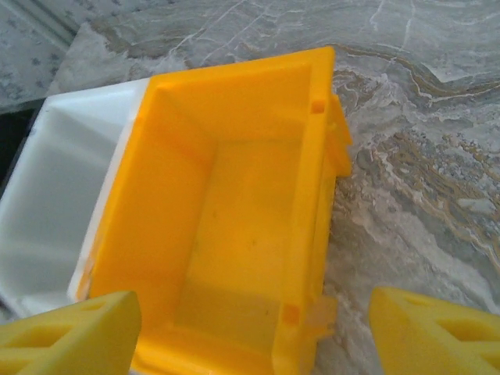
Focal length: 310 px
Scanning sideways across the image, starting from which edge, right or left, would the white bin at x=55, y=226 turn up sooner? left
Would it be wrong to say the white bin at x=55, y=226 is in the left half of the picture? no
